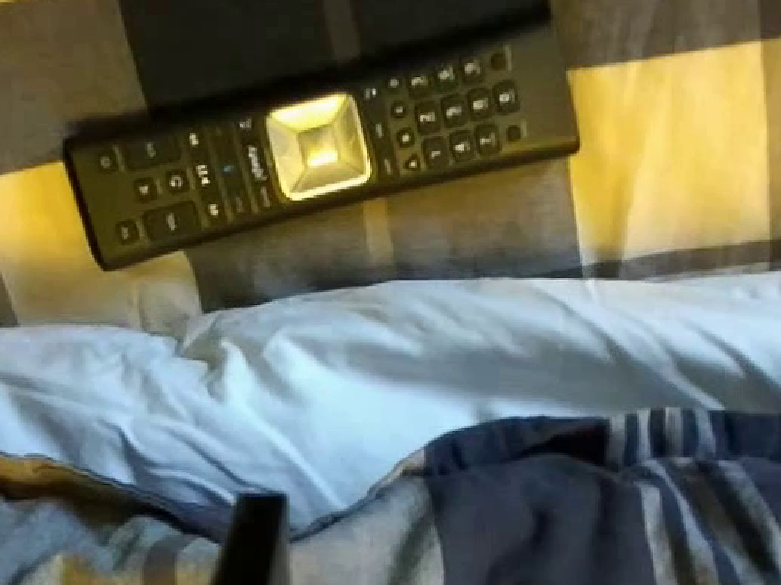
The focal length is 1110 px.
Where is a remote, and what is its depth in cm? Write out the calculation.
Pixel: (210, 179)
Endpoints: (77, 204), (568, 77)
Apparent size = √((568 − 77)² + (204 − 77)²) = 507 px
True size ≈ 18.7 cm
Depth = focal length × true size / apparent size = 1110 × 18.7 / 507 = 40.9 cm
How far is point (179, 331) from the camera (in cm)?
43.8
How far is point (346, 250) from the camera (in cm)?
42.9
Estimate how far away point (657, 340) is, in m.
0.398
